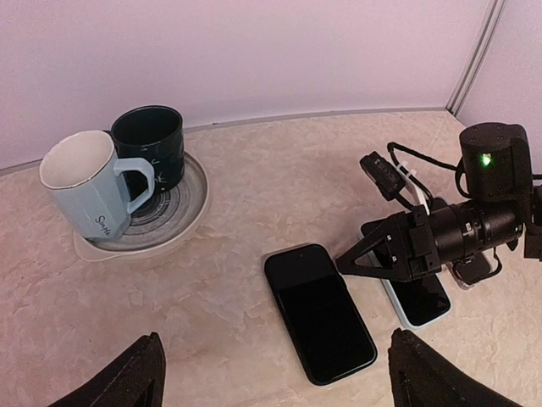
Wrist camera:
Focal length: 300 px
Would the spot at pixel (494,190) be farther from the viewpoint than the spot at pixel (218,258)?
No
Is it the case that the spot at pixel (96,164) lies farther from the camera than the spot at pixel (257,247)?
No
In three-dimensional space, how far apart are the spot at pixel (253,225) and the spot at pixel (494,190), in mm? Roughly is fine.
273 mm
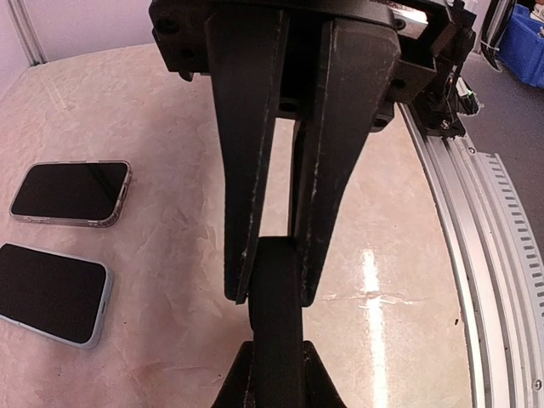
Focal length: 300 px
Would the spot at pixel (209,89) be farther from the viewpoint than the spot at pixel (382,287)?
Yes
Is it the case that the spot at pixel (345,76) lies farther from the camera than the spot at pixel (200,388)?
No
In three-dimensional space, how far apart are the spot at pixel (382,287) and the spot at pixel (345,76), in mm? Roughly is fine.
201 mm
